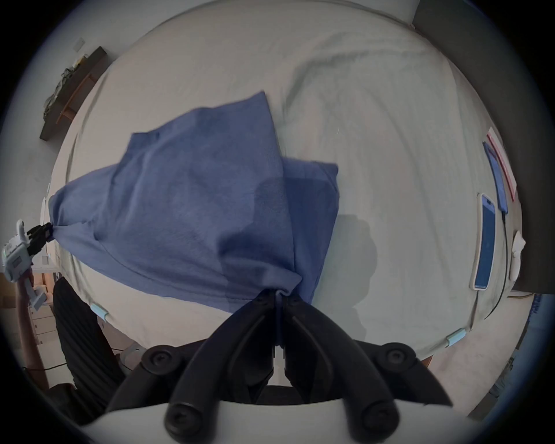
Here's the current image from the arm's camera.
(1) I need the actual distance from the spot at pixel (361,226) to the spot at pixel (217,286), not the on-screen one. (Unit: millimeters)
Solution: Just about 138 millimeters.
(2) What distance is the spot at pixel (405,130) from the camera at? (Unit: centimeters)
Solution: Roughly 13.8 centimeters from the viewpoint.
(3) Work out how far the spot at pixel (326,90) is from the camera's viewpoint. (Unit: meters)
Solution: Estimated at 0.147 meters.
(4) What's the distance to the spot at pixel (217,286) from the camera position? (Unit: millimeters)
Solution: Maybe 131 millimeters.
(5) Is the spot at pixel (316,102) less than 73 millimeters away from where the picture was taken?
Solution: No
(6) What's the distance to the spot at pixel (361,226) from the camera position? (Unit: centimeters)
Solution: Estimated at 13.6 centimeters.
